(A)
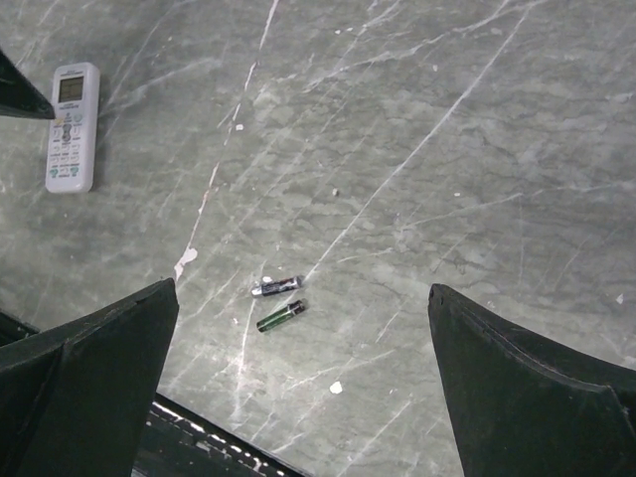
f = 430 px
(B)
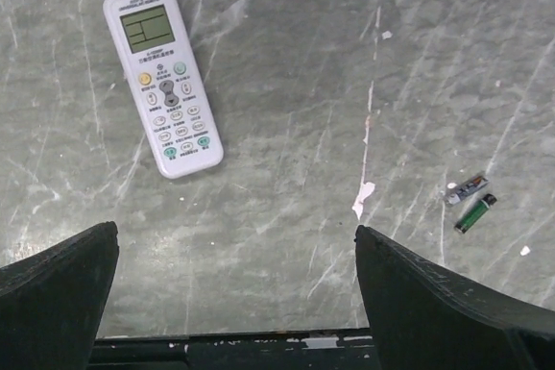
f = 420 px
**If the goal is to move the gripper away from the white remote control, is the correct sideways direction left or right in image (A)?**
right

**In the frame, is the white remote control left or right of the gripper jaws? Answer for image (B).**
left

